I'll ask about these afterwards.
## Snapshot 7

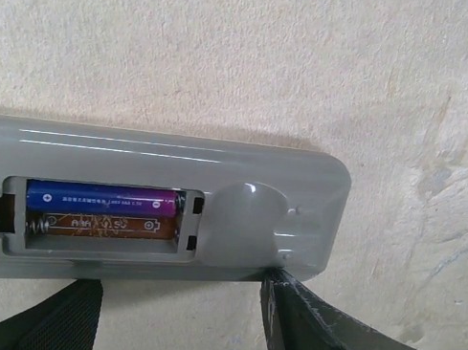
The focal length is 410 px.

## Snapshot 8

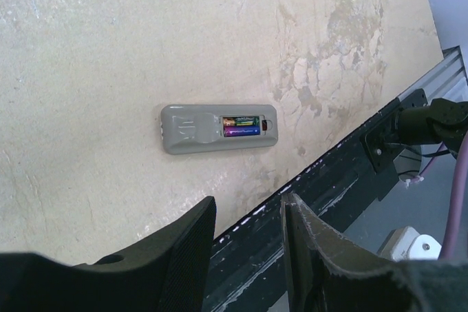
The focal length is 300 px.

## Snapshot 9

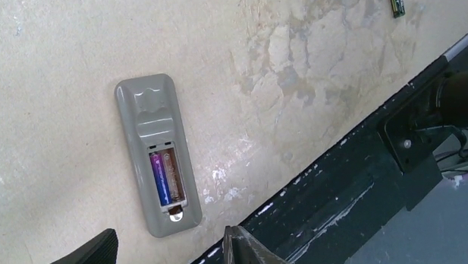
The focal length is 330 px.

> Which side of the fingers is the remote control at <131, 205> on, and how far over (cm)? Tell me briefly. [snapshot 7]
1.5 cm left, approximately.
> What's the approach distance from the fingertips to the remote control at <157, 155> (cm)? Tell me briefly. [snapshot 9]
10.8 cm more.
